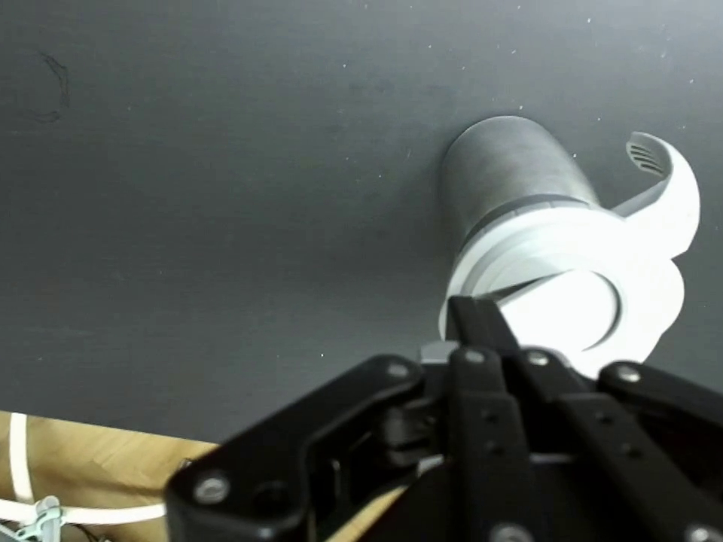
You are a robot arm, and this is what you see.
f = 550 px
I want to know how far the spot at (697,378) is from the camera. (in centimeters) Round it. ~49 centimeters.
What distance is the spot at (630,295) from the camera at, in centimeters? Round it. ~21 centimeters.
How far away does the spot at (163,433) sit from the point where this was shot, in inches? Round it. ~24 inches.
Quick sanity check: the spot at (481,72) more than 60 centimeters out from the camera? Nope.
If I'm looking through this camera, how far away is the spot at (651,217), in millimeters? ~222 millimeters.
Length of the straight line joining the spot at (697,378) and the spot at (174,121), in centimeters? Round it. ~51 centimeters.
